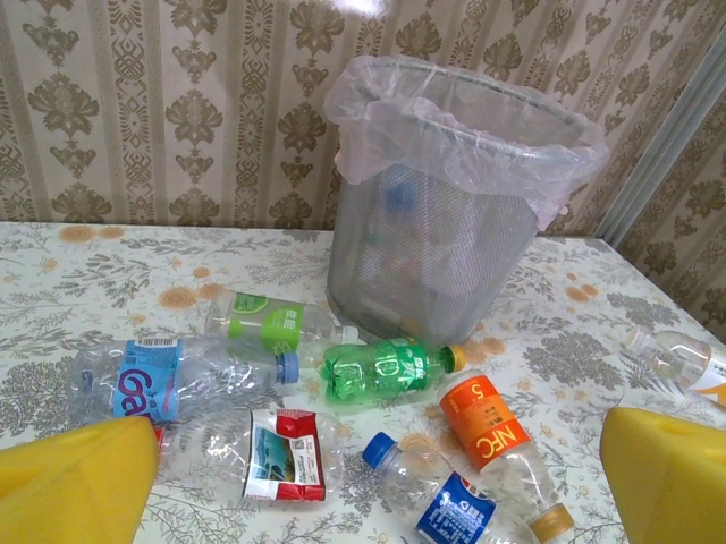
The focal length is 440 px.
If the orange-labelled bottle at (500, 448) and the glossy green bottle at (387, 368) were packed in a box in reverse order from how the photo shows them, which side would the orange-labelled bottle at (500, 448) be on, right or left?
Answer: Left.
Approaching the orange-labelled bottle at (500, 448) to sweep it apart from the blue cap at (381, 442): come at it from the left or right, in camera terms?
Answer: Left.
